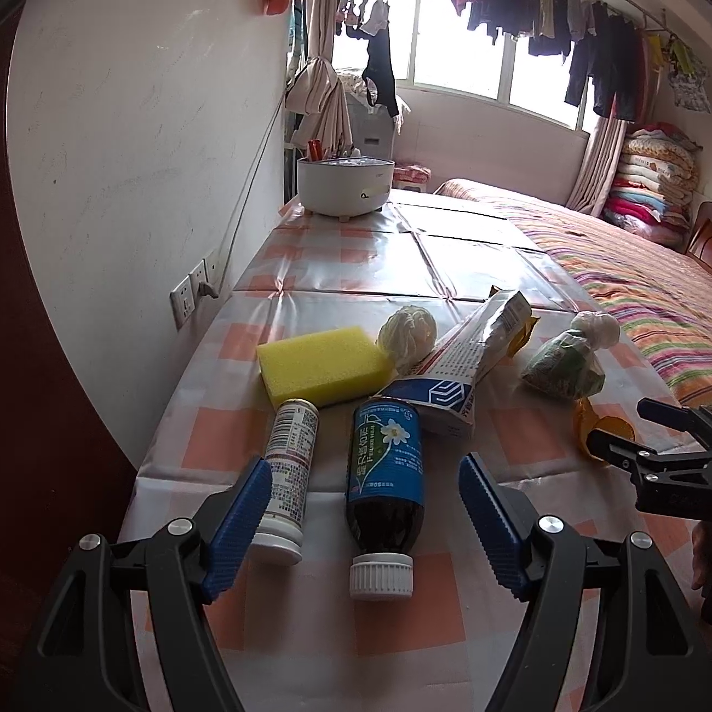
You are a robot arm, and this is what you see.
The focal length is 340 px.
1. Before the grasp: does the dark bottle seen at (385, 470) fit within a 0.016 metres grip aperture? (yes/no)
No.
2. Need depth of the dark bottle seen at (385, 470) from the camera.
6.4 inches, roughly.
